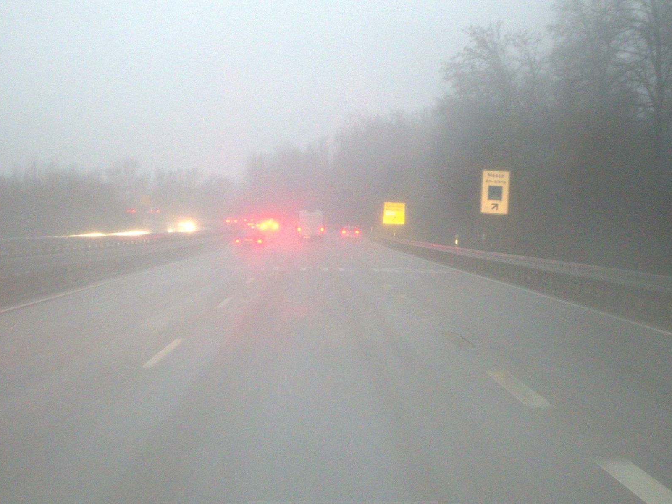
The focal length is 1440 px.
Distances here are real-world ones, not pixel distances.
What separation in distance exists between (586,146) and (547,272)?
5.57 metres

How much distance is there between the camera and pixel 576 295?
201 ft

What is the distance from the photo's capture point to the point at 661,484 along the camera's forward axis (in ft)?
27.7

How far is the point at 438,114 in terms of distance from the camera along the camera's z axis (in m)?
61.8

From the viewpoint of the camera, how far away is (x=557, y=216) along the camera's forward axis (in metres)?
61.5

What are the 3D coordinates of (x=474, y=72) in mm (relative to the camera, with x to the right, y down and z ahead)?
(5929, -7606, 61499)

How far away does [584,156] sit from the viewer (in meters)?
61.3

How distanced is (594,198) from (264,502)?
54.6 metres

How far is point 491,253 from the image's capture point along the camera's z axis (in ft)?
203

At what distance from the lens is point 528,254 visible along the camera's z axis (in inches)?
2429

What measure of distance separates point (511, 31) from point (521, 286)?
10787 millimetres

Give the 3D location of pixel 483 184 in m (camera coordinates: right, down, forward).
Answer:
(6.34, -2.90, 61.83)

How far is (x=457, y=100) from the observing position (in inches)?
2428

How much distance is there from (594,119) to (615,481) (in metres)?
53.4

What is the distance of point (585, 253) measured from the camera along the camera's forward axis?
201ft

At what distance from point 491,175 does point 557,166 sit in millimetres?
2822

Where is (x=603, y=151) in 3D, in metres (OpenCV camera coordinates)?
(11.36, -4.23, 61.03)

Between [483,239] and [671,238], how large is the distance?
22.8 meters
